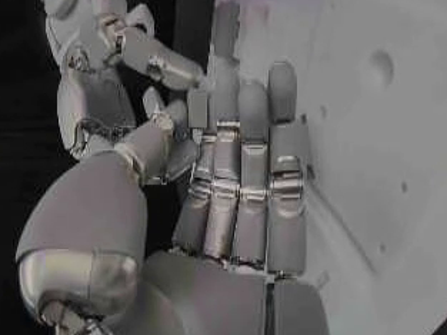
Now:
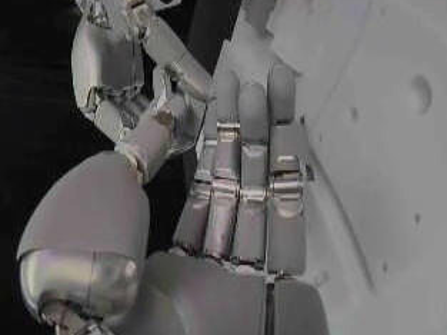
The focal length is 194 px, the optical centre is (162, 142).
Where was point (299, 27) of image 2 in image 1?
[261, 47]
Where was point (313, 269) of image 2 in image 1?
[314, 270]
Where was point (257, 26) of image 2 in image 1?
[225, 56]
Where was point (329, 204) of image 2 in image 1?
[316, 203]
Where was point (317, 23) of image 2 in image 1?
[276, 38]
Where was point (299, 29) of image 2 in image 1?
[261, 49]
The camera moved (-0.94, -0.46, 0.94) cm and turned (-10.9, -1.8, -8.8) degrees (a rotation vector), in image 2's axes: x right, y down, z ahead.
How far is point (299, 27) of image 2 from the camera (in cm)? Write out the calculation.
Same point in image 1: (261, 47)
Lens distortion: too large to triangulate
Depth: about 13.3 cm
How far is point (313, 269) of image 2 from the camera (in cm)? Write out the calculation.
Same point in image 1: (314, 270)
Lens distortion: too large to triangulate
Depth: about 10.9 cm
